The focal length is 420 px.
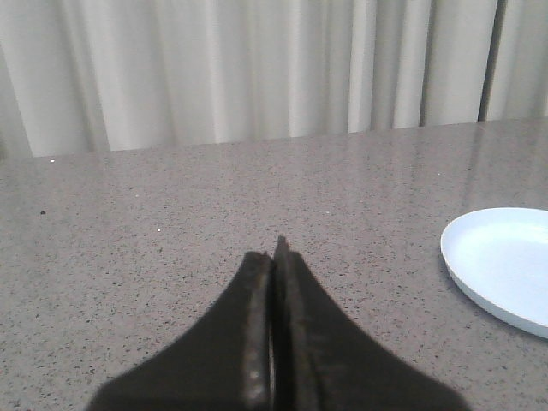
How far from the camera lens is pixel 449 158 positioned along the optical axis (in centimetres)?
63.2

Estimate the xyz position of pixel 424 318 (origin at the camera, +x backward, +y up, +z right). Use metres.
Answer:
(-0.341, -0.107, 0.121)

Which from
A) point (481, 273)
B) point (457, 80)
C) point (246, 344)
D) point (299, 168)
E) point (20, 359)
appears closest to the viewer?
point (246, 344)

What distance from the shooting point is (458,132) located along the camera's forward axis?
0.735m

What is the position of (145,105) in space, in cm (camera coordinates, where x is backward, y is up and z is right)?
(-69.9, 13.4, -21.4)

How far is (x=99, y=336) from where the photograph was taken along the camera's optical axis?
0.339m

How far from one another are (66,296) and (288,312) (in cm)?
36.3

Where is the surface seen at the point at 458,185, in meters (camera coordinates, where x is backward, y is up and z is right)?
(-0.553, 0.002, 0.241)

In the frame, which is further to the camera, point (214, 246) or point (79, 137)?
point (79, 137)

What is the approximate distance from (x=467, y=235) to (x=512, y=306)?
9.7 centimetres

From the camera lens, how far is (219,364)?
0.064m

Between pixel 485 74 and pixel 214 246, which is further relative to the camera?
pixel 485 74

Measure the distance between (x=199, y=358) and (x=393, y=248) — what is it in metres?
0.390

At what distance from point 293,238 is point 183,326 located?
0.156m

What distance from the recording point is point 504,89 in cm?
77.4

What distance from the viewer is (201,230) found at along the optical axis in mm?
476

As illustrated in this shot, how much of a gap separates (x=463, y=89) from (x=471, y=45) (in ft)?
0.247

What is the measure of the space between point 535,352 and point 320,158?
0.400m

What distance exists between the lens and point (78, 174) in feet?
2.082

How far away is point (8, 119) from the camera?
697 millimetres

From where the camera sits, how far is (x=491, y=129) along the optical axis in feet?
2.433

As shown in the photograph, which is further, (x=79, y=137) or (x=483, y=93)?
(x=483, y=93)

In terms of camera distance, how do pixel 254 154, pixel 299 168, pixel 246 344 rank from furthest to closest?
pixel 254 154 → pixel 299 168 → pixel 246 344
